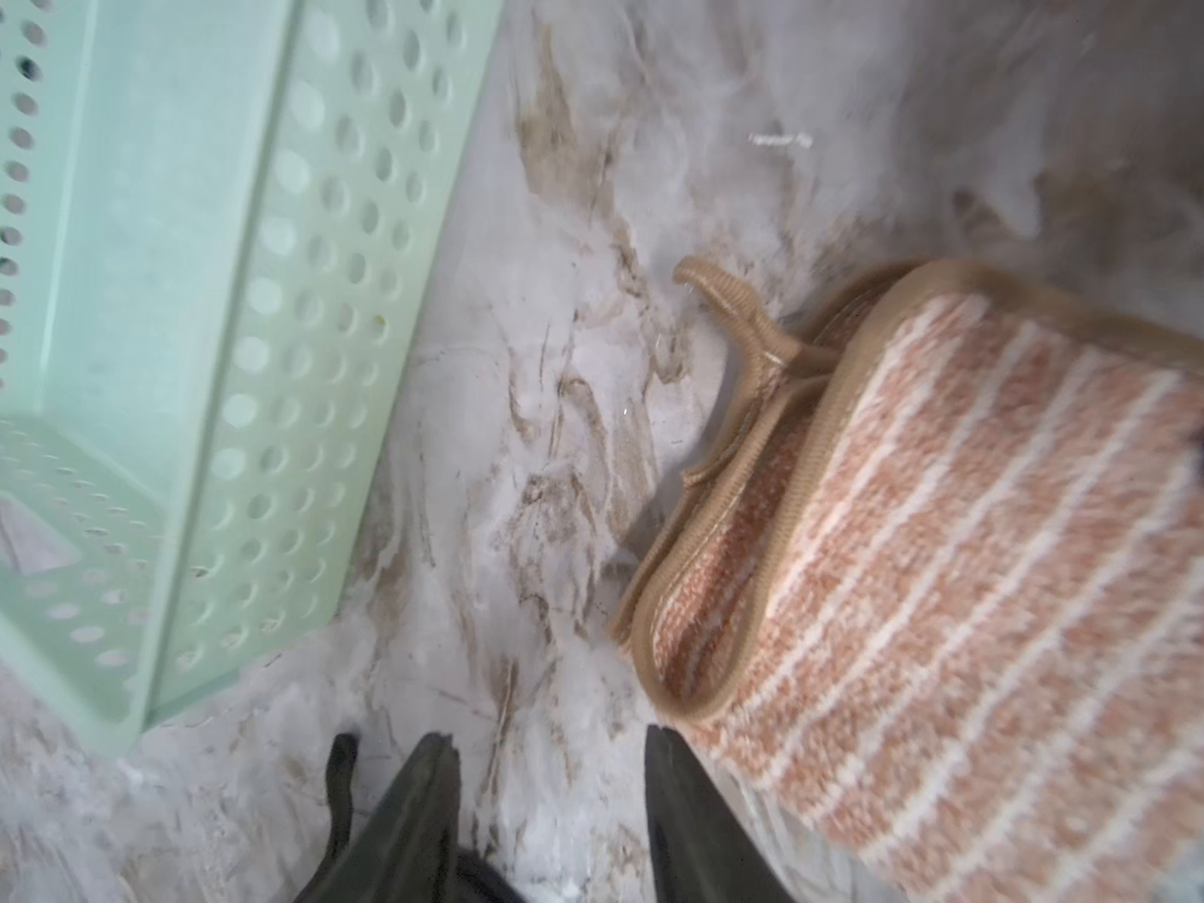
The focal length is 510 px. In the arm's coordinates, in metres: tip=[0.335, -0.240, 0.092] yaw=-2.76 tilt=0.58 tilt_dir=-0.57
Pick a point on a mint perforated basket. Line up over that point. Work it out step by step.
Mint perforated basket: at (144, 190)
Going straight down, the gripper lands at: (628, 641)
Offset right in the picture ≈ -0.218 m
Offset up in the picture ≈ 0.165 m
Picture right, in the arm's axes = (cos(yaw), sin(yaw)) = (cos(-2.76), sin(-2.76)) = (-0.928, -0.372)
Picture up, in the arm's axes = (-sin(yaw), cos(yaw)) = (0.372, -0.928)
Move = offset right × picture right + offset up × picture up = -0.218 × (-0.928, -0.372) + 0.165 × (0.372, -0.928) = (0.264, -0.072) m
Target = tip + move = (0.335, -0.240) + (0.264, -0.072) = (0.599, -0.312) m
Distance to move = √(0.264² + (-0.072)²) = 0.274 m
Lined up before moving (within 0.02 m)? 0.274 ≥ 0.02, so no
